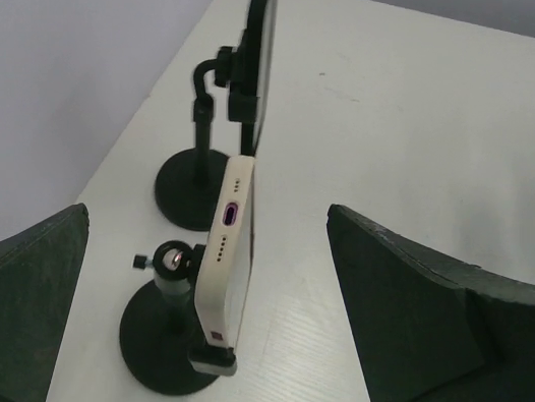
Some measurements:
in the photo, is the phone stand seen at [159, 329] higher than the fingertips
No.
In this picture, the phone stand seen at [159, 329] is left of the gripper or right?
Left.
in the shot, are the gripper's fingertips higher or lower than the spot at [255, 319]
The gripper's fingertips are higher in the shot.
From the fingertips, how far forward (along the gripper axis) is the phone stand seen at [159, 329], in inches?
Roughly 1.6 in ahead of the tips.
